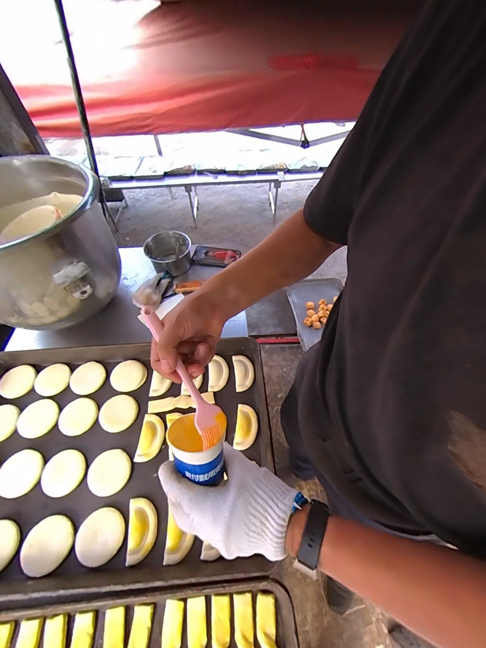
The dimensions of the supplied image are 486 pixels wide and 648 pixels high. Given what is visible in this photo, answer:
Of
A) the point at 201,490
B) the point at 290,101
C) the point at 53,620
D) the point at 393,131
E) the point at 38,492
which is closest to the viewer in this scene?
the point at 393,131

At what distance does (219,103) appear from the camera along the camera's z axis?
100.8cm

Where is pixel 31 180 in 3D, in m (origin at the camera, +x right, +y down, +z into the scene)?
(-0.473, -0.321, 0.580)

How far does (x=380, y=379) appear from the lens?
22.7 cm

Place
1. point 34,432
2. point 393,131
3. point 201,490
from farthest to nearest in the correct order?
point 34,432, point 201,490, point 393,131

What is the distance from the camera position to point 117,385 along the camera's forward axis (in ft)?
1.820

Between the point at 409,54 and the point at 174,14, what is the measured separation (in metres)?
1.653

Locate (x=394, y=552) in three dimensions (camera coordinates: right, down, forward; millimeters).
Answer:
(140, 211, 239)

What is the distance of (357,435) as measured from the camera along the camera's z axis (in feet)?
0.860

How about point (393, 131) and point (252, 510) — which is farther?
point (252, 510)

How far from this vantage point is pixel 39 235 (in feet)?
1.352

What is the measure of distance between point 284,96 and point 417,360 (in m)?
1.307

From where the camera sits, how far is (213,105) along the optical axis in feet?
3.344

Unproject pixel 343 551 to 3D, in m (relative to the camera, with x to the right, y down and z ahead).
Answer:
(0.095, 0.215, 0.245)

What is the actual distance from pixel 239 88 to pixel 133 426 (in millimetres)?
1226

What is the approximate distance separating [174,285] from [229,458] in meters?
0.516

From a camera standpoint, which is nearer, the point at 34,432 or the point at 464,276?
the point at 464,276

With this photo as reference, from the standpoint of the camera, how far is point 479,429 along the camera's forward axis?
0.554 feet

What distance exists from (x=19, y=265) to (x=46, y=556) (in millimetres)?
455

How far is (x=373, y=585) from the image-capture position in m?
0.228

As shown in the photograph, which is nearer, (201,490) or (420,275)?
(420,275)

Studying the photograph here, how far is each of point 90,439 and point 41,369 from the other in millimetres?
213

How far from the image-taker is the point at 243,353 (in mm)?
604
